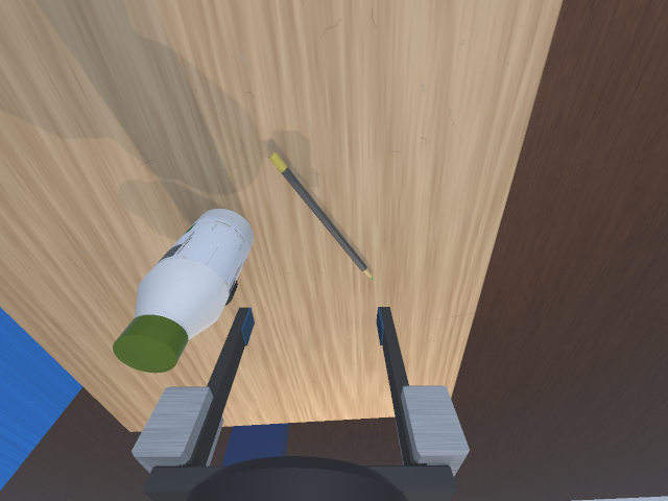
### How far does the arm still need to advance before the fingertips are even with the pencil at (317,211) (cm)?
around 10.7 cm

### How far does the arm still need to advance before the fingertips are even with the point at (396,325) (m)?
around 0.115 m

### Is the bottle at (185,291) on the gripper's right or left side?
left

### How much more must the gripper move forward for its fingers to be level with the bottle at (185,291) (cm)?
around 1.8 cm

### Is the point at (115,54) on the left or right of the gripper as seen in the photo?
left

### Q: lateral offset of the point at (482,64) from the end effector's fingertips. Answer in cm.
10.6 cm to the right

